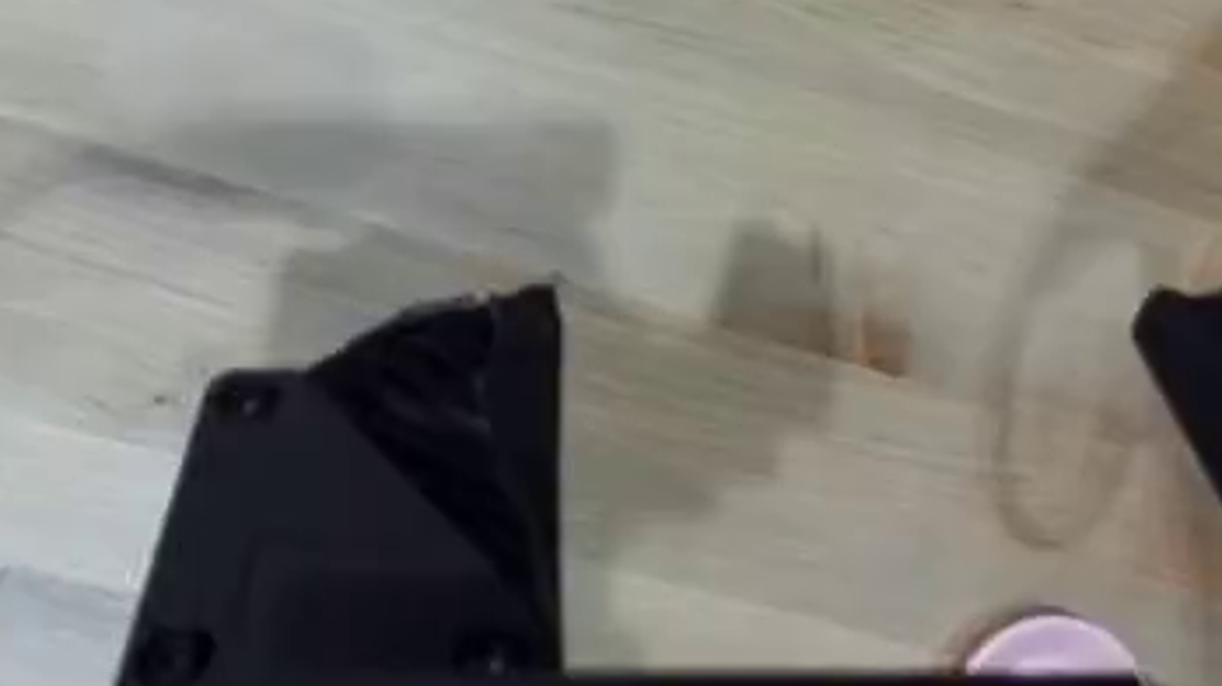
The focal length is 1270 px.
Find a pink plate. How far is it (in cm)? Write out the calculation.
Location: (1038, 642)
Endpoints: (975, 645), (1125, 645)
Span in the image = 1125 - 975 = 150 px
Physical span ≈ 5.7 cm
Distance from the camera = focal length × physical span / span in the image = 1270 × 5.7 / 150 = 48.3 cm
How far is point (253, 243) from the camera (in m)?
0.43
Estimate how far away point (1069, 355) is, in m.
0.48
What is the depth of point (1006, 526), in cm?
47.2
